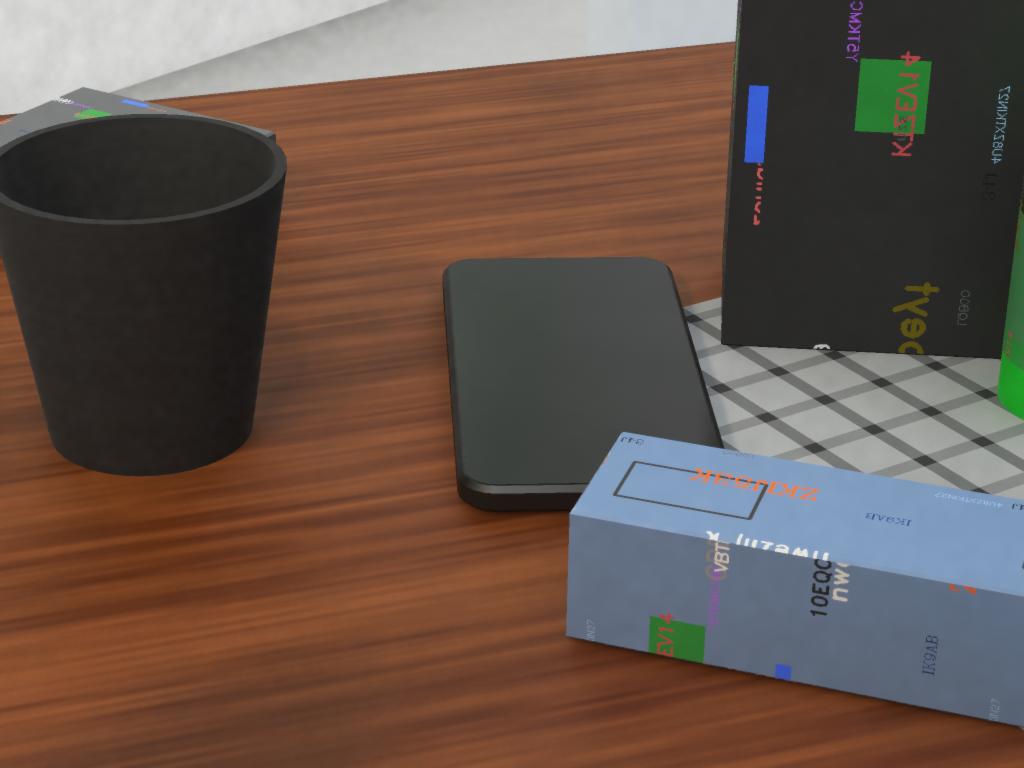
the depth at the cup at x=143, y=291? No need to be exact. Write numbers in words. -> fifty-nine centimetres
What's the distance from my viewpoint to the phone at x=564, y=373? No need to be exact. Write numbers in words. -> sixty-six centimetres
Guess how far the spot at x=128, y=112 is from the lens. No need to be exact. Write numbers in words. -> seventy-nine centimetres
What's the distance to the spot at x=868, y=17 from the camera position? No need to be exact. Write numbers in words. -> sixty-five centimetres
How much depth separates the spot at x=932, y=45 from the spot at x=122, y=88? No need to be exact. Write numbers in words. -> three hundred six centimetres
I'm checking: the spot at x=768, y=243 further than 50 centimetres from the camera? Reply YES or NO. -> YES
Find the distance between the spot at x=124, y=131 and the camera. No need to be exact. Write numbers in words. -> sixty-four centimetres
